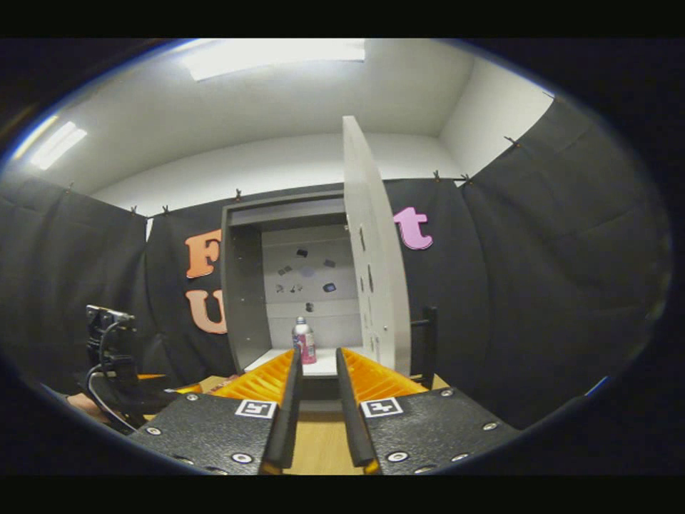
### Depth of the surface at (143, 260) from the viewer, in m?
0.809 m

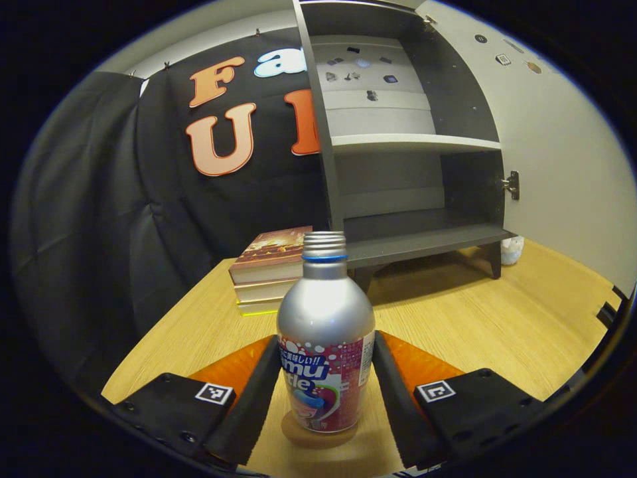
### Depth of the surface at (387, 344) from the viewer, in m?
0.115 m

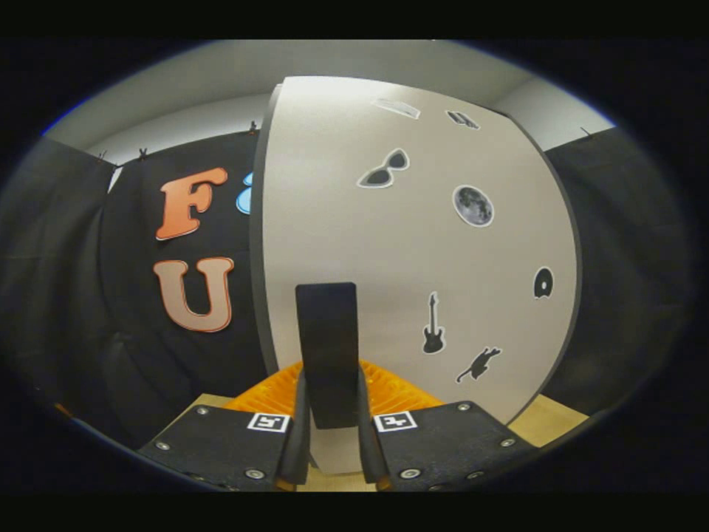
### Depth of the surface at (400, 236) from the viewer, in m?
0.171 m

